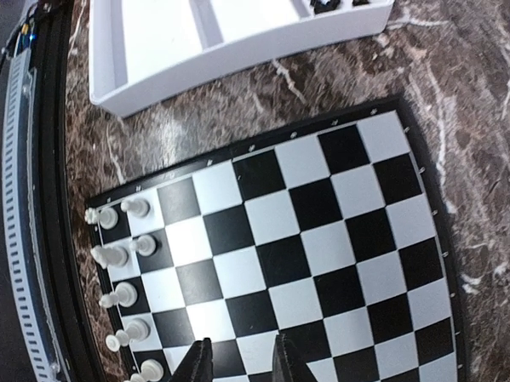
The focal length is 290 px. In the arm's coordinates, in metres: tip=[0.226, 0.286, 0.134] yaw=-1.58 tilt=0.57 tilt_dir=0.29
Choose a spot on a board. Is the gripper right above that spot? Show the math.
Board: at (303, 231)
Going straight down, the gripper lands at: (271, 294)
Offset right in the image ≈ 0.022 m
Offset up in the image ≈ 0.044 m
Image right, in the arm's axes = (cos(yaw), sin(yaw)) = (cos(-1.58), sin(-1.58)) = (-0.009, -1.000)
Image up, in the arm's axes = (-sin(yaw), cos(yaw)) = (1.000, -0.009)
Move = offset right · image right + offset up · image up = 0.022 · (-0.009, -1.000) + 0.044 · (1.000, -0.009) = (0.044, -0.022) m
Goal = tip + move = (0.226, 0.286) + (0.044, -0.022) = (0.270, 0.264) m
Distance to move = √(0.044² + (-0.022)²) = 0.049 m
Lined up (within 0.02 m)? 0.049 ≥ 0.02, so no
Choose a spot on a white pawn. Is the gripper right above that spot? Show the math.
White pawn: at (125, 293)
Going straight down, the gripper lands at: (271, 294)
Offset right in the image ≈ -0.112 m
Offset up in the image ≈ -0.006 m
Image right, in the arm's axes = (cos(yaw), sin(yaw)) = (cos(-1.58), sin(-1.58)) = (-0.009, -1.000)
Image up, in the arm's axes = (-sin(yaw), cos(yaw)) = (1.000, -0.009)
Move = offset right · image right + offset up · image up = -0.112 · (-0.009, -1.000) + (-0.006) · (1.000, -0.009) = (-0.005, 0.112) m
Goal = tip + move = (0.226, 0.286) + (-0.005, 0.112) = (0.221, 0.398) m
Distance to move = √((-0.005)² + 0.112²) = 0.112 m
Lined up (within 0.02 m)? 0.112 ≥ 0.02, so no
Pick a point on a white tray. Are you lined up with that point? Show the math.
White tray: at (156, 48)
Going straight down, the gripper lands at: (271, 294)
Offset right in the image ≈ -0.109 m
Offset up in the image ≈ 0.220 m
Image right, in the arm's axes = (cos(yaw), sin(yaw)) = (cos(-1.58), sin(-1.58)) = (-0.009, -1.000)
Image up, in the arm's axes = (-sin(yaw), cos(yaw)) = (1.000, -0.009)
Move = offset right · image right + offset up · image up = -0.109 · (-0.009, -1.000) + 0.220 · (1.000, -0.009) = (0.221, 0.107) m
Goal = tip + move = (0.226, 0.286) + (0.221, 0.107) = (0.447, 0.393) m
Distance to move = √(0.221² + 0.107²) = 0.246 m
Lined up (within 0.02 m)? 0.246 ≥ 0.02, so no
